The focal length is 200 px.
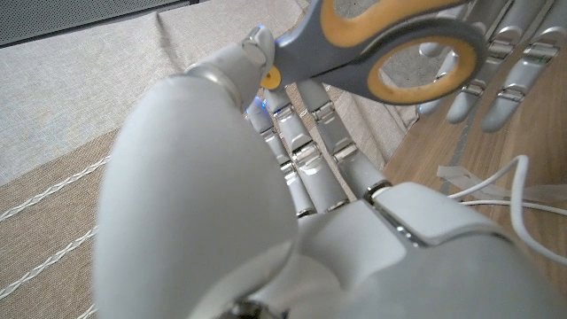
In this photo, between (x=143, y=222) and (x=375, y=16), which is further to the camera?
(x=375, y=16)

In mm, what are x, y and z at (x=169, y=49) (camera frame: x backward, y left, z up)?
(-571, 318, 307)

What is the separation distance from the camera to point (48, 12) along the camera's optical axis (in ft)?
3.092

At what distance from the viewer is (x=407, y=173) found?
49.7 cm

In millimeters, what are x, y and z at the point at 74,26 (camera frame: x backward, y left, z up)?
(-1036, 1075, 669)

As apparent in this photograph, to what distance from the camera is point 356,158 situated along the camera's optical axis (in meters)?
0.099

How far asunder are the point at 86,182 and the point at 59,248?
0.115 m

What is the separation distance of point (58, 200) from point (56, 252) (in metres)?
0.088

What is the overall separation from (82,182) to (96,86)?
224 millimetres

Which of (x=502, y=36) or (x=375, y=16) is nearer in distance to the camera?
(x=375, y=16)

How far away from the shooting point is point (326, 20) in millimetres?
87

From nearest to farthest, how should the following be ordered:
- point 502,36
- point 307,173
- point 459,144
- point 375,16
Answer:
point 375,16
point 307,173
point 502,36
point 459,144

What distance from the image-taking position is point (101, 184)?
15.97 inches

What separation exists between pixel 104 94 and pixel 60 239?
303mm

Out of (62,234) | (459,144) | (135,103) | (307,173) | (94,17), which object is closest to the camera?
(307,173)

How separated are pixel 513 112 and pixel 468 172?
0.215 m

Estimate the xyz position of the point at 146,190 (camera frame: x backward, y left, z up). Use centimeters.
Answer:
(-4.9, 3.3, -0.6)

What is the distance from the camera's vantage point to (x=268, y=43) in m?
0.099

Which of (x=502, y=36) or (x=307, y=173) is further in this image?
(x=502, y=36)

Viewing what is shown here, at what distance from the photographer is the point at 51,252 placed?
34.8 centimetres

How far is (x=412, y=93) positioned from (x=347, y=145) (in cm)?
4.2

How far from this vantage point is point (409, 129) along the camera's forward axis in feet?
2.547

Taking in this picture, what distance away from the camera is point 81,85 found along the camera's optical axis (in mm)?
463
